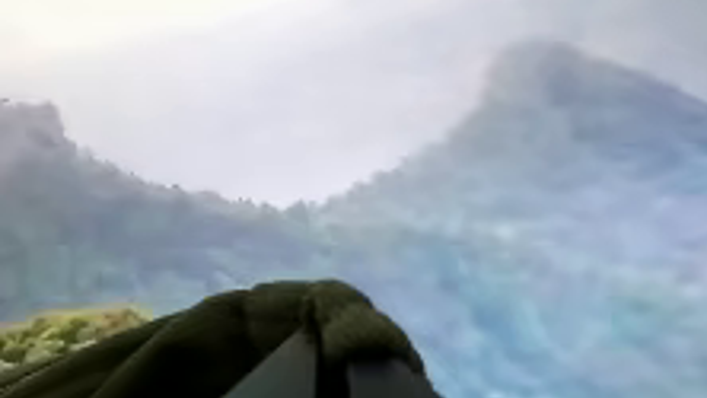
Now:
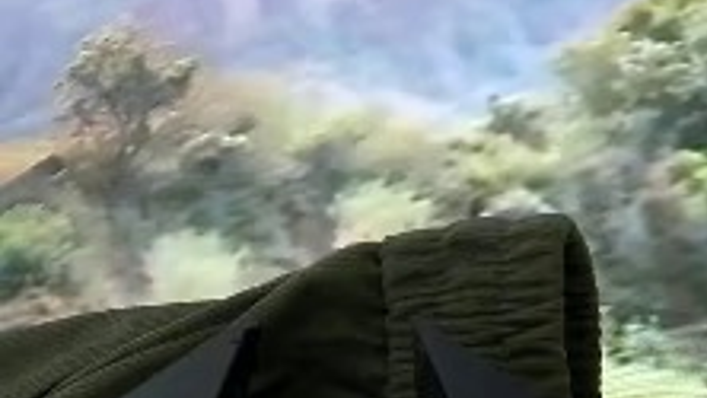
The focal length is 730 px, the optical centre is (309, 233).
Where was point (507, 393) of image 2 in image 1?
on the gripper
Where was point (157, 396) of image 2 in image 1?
on the gripper
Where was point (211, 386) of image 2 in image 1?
on the gripper
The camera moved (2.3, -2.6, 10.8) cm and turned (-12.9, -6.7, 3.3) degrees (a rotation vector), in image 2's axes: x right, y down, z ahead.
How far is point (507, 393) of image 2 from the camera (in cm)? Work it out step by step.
Same point in image 1: it moves with the camera, so can't triangulate
Depth ≈ 14.8 cm
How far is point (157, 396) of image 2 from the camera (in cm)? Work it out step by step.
Same point in image 1: it moves with the camera, so can't triangulate
Depth ≈ 14.5 cm
